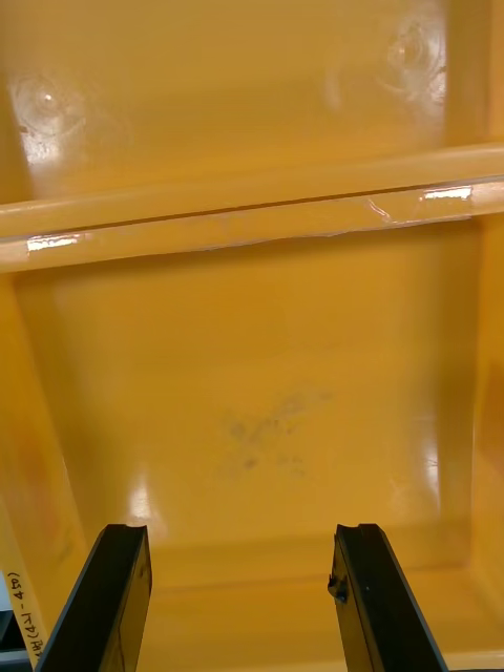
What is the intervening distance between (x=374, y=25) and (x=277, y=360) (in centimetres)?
20.2

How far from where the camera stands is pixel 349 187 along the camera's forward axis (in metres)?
0.19

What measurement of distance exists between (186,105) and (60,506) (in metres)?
0.28

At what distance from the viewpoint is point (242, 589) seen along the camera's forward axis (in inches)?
12.99

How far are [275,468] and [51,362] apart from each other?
175 mm

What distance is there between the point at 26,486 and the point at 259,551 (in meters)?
0.18

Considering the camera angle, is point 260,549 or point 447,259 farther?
point 260,549

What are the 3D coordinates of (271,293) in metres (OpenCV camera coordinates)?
(0.018, -0.027, 0.269)

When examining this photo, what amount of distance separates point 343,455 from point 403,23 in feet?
0.89

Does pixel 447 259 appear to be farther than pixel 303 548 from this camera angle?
No

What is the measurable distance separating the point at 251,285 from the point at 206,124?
0.10 meters

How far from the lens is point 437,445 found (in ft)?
0.98

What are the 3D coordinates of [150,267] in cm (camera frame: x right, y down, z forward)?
(-5.9, -4.4, 26.5)

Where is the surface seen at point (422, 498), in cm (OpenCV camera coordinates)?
(13.6, 12.3, 31.1)

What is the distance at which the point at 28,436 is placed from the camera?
270 mm

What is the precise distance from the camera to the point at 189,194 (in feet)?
0.63

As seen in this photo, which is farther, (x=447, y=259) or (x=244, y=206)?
(x=447, y=259)

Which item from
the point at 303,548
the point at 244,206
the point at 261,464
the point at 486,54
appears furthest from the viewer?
the point at 303,548

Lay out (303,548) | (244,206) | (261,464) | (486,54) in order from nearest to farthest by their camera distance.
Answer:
(244,206)
(486,54)
(261,464)
(303,548)

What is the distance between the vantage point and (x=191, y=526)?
31.9 cm

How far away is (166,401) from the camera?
0.953 ft

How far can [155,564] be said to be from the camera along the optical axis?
32.8 cm

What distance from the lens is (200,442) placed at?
0.981 feet
